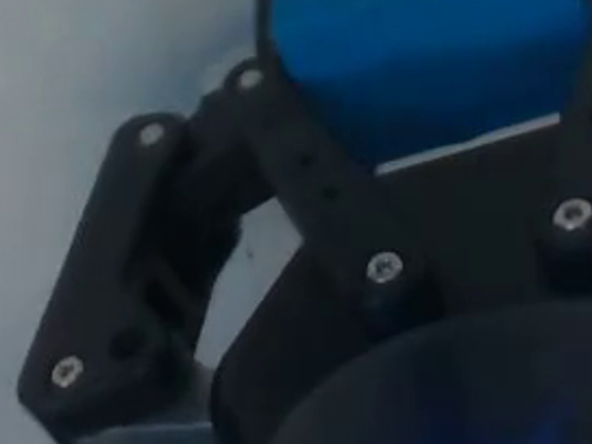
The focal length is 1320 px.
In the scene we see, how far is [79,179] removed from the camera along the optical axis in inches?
11.93

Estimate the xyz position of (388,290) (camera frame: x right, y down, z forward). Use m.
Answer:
(0.010, 0.007, 0.140)

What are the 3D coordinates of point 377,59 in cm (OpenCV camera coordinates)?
(1.2, -2.4, 19.8)

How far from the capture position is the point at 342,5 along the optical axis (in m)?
0.202

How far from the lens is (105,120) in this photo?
289 millimetres

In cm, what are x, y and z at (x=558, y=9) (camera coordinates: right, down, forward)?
(3.8, -3.1, 19.2)

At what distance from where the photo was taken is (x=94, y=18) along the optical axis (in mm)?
268

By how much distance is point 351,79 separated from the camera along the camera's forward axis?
0.658 ft

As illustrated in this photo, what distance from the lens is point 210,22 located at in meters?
0.267

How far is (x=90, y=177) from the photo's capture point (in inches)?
11.90

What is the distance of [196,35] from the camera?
0.270 metres

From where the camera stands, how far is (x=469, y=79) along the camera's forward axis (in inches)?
7.82
